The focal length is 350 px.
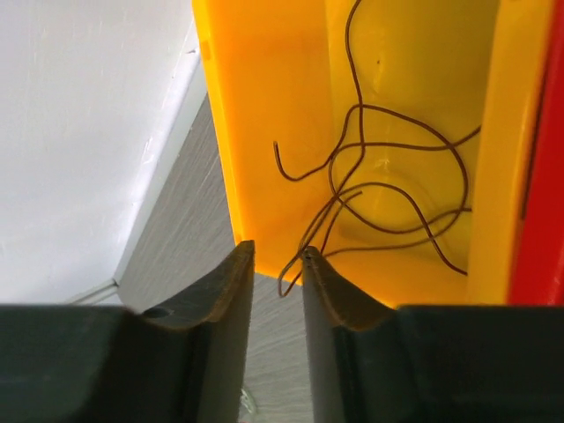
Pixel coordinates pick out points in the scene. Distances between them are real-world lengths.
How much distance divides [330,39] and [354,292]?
5.66 inches

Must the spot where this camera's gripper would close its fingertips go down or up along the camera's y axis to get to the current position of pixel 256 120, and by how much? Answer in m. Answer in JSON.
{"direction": "up", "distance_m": 0.060}

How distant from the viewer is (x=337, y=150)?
202 mm

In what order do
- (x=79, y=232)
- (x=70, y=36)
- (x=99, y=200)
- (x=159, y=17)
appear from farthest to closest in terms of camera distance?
(x=79, y=232)
(x=99, y=200)
(x=159, y=17)
(x=70, y=36)

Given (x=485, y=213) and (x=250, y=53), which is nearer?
(x=485, y=213)

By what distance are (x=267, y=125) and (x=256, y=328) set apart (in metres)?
0.252

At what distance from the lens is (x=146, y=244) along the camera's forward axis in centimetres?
49.9

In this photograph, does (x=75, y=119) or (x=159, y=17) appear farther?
(x=75, y=119)

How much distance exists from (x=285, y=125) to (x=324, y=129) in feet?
0.103

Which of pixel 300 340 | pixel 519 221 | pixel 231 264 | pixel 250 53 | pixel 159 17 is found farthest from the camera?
pixel 300 340

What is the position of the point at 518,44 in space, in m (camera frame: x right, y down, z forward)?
(0.050, -0.036, 0.073)

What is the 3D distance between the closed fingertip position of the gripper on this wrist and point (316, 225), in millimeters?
61

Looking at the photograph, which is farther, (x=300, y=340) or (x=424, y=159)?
(x=300, y=340)

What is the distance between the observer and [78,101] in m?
0.261

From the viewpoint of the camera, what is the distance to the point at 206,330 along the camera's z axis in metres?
0.060

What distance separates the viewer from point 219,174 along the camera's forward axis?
307 mm

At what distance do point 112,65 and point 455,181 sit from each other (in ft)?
0.798

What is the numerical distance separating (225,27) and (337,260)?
0.436 ft

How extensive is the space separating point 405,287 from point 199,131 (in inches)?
8.63

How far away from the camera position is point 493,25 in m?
0.134

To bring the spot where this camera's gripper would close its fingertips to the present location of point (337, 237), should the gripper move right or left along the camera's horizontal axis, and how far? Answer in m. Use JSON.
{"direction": "right", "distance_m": 0.036}

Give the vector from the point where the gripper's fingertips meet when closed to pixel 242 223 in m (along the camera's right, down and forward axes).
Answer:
(-0.017, -0.012, 0.019)

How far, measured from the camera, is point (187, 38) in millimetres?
267

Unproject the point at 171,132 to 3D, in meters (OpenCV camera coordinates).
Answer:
(-0.114, -0.080, 0.352)

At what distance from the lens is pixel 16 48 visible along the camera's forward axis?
200 mm

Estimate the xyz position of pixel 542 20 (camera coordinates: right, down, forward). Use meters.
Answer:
(0.053, -0.039, 0.070)

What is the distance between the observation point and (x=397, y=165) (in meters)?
0.181
